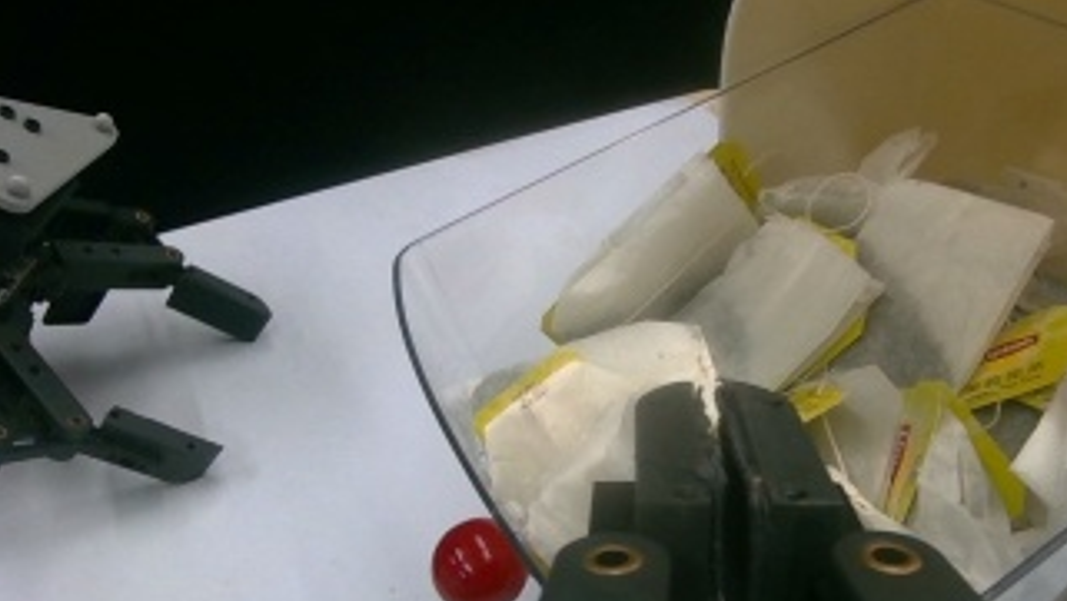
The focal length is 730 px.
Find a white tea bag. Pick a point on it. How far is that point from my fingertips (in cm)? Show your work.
Where the fingertips would meet: pixel (697, 433), depth ≈ 11.2 cm
White tea bag: pixel (789, 293), depth ≈ 16.5 cm
Forward = object depth − fingertip depth = 16.5 − 11.2 = 5.3 cm
Right of the fingertips ≈ 2.5 cm
Down from the fingertips ≈ -2.9 cm
Straight-line distance = √(forward² + right² + down²) = √(5.3² + 2.5² + (-2.9)²) = 6.5 cm
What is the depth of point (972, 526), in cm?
11.6
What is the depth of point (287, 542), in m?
0.269
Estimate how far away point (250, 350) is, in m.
0.342
